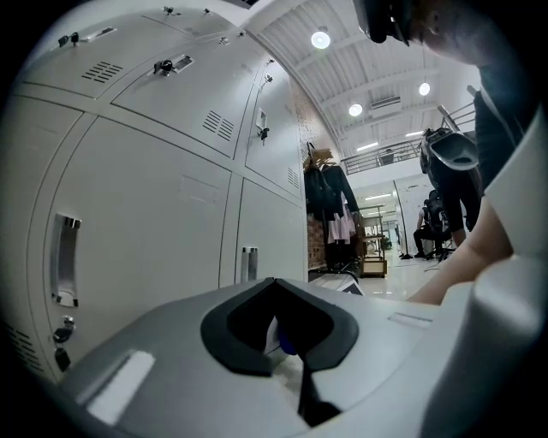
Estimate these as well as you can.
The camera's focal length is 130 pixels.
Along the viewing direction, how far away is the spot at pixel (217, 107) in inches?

about 9.2 in

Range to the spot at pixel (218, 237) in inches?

about 8.2 in

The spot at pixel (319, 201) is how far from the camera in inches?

about 41.8 in

